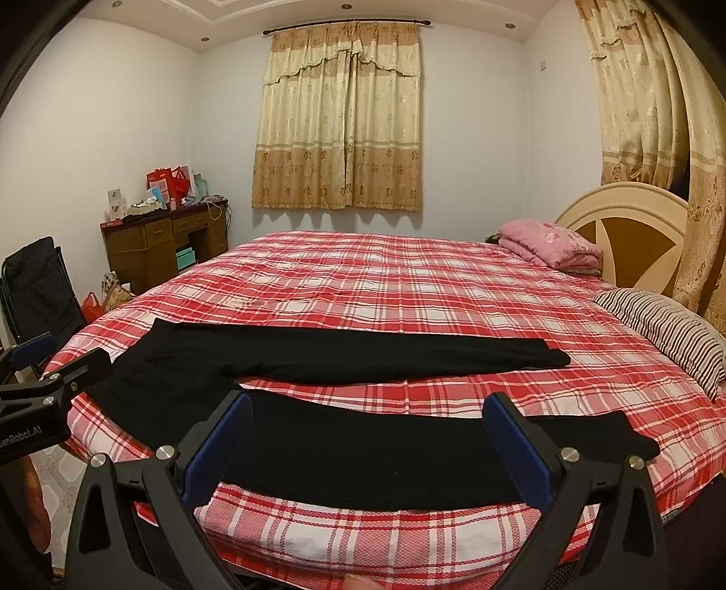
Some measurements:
How much depth separates point (341,536) from point (519,255)?
1.16 meters.
From this vantage point, how far off is point (321,352)?
0.46 meters.
Tell me the distance from the camera to point (464,412).
0.34 meters.
If I'm looking through this camera, how far away is point (136,247)?
1.54 meters.
Give me the range from the camera to point (188,184).
2.21 meters.
